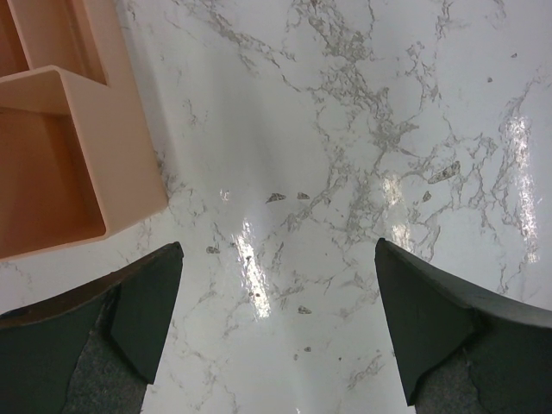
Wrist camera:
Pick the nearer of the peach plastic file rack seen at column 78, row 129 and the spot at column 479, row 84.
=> the peach plastic file rack seen at column 78, row 129
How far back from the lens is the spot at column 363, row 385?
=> 27.6 centimeters
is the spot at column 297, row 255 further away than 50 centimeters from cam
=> no
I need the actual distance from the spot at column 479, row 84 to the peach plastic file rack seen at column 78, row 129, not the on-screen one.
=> 25.5 centimeters
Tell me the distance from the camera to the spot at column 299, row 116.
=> 24.3 centimeters
